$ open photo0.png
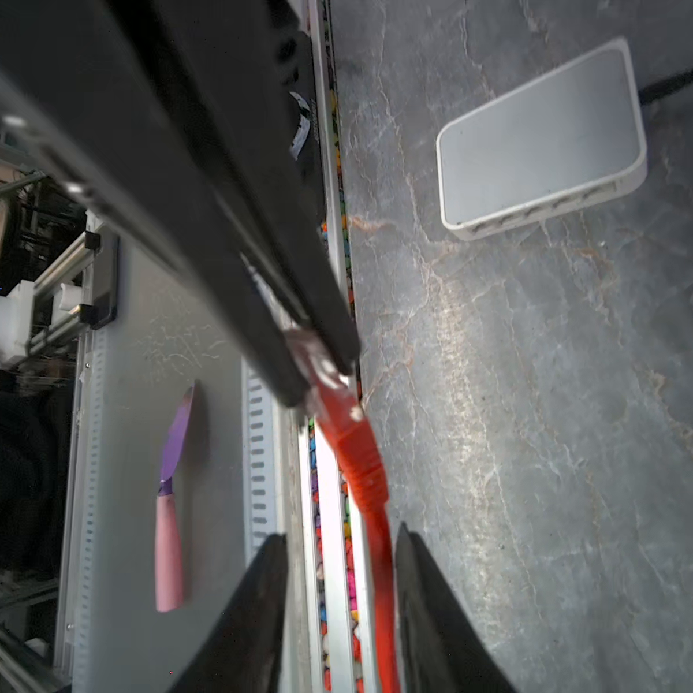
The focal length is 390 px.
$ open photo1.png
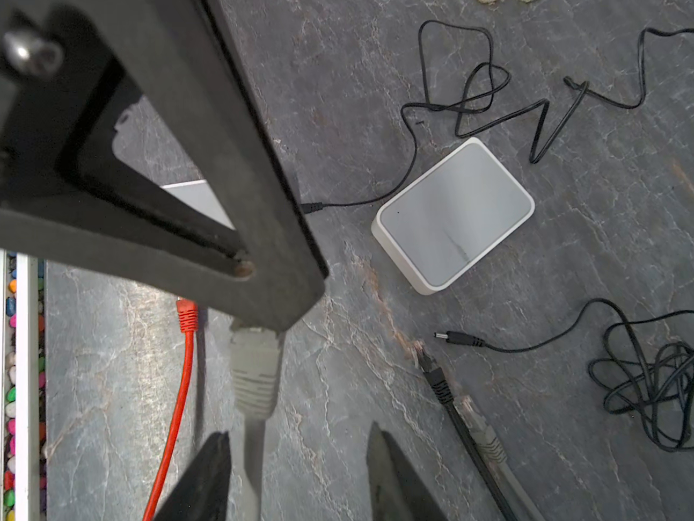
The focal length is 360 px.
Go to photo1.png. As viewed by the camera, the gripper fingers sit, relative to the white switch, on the left.
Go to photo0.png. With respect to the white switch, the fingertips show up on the left side of the frame.
